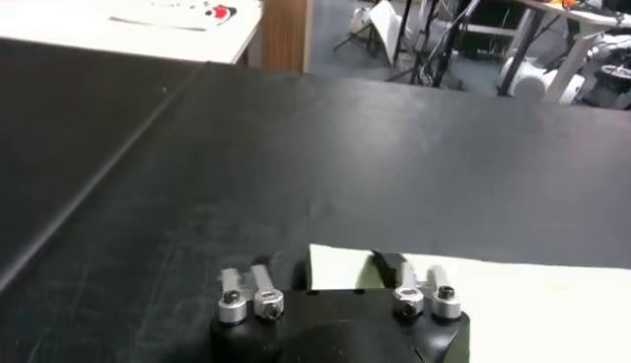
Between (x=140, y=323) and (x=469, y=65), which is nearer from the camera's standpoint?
(x=140, y=323)

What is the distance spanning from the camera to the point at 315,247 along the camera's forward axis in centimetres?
23.3

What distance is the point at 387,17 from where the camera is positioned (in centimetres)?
301.0

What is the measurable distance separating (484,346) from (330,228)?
130 millimetres

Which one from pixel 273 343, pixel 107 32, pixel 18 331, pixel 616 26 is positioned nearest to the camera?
pixel 273 343

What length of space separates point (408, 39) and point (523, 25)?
1260 millimetres

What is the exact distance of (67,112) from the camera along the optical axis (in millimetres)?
357

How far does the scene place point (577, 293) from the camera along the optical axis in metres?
0.229

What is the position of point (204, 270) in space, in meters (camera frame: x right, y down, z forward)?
(-0.076, 0.060, 0.221)

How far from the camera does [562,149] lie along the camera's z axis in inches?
16.33

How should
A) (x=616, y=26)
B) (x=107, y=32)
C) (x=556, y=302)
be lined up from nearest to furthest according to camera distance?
(x=556, y=302) < (x=107, y=32) < (x=616, y=26)

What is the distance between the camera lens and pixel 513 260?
0.259m

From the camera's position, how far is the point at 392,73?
284.8 centimetres

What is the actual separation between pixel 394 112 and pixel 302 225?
24.7 centimetres

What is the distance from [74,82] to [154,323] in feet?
1.233

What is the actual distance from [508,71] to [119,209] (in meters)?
2.543

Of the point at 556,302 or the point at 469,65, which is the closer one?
the point at 556,302

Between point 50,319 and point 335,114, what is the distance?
0.337 m

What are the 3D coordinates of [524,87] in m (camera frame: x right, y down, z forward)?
(1.652, -0.754, 2.551)

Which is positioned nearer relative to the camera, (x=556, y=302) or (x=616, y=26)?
(x=556, y=302)

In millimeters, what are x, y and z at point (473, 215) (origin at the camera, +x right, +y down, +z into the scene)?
(145, 30, 298)

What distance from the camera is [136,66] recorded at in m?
0.470

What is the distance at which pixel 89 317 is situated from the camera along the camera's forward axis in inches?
7.44
